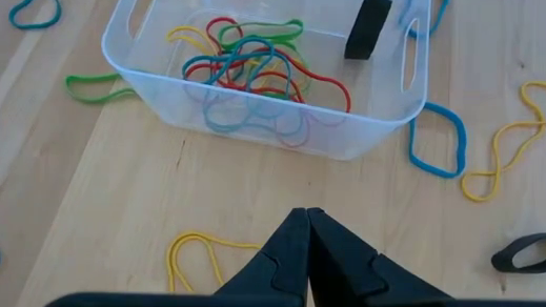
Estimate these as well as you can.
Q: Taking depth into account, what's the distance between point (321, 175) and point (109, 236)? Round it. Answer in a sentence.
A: Going straight from point (321, 175) to point (109, 236) covers 16 cm.
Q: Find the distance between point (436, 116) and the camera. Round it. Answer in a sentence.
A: Judging by eye, point (436, 116) is 29 cm from the camera.
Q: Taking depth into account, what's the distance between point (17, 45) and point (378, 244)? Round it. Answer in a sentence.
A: Point (17, 45) and point (378, 244) sit about 34 cm from each other.
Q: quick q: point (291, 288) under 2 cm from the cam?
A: nope
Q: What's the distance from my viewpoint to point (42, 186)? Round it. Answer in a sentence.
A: The depth of point (42, 186) is 25 cm.
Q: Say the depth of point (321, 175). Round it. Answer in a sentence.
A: Looking through the camera, point (321, 175) is about 26 cm away.
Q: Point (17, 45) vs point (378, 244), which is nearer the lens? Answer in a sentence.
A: Out of point (17, 45) and point (378, 244), closest to the camera is point (378, 244).
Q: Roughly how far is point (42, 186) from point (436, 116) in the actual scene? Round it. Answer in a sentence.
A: The Euclidean distance from point (42, 186) to point (436, 116) measures 32 cm.
